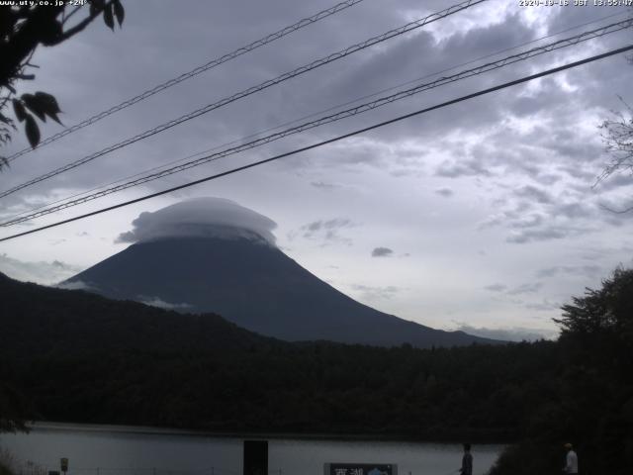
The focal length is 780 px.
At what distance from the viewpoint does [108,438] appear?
173 feet

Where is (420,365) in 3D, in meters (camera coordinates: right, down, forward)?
(9.21, 11.31, 68.88)

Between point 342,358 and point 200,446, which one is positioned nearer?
point 200,446

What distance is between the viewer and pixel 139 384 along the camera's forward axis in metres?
70.7

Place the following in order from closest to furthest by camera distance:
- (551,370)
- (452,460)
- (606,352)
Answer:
(606,352)
(452,460)
(551,370)

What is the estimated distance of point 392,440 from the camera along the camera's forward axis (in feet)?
186

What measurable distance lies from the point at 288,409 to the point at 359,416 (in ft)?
21.3

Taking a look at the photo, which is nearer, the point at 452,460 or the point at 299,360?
the point at 452,460

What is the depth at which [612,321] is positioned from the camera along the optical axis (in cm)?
2264

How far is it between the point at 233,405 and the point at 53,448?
27589 mm

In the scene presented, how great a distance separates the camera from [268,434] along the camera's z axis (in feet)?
210

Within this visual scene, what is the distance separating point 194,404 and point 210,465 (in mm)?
32746

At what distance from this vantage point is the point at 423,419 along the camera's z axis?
62156 millimetres

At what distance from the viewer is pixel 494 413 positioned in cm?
5881

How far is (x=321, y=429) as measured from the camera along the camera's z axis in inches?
2576

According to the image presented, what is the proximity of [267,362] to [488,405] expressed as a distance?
73.1ft

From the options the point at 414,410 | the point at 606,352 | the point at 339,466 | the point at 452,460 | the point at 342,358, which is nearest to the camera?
the point at 339,466

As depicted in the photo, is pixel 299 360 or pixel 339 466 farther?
pixel 299 360

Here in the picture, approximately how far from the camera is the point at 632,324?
1959 centimetres

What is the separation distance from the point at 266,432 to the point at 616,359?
4694cm

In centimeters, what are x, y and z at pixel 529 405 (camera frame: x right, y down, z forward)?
(1153, 907, 4222)

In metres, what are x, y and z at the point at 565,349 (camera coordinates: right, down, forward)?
(7.87, 3.55, 24.67)

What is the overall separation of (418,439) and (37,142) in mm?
57856
